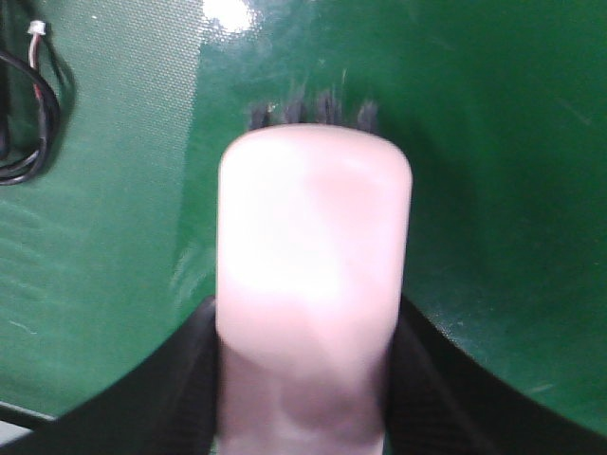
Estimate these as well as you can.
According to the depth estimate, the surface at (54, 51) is 18 cm from the camera.
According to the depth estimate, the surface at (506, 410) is 7 cm from the camera.
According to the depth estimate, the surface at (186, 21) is 17 cm from the camera.
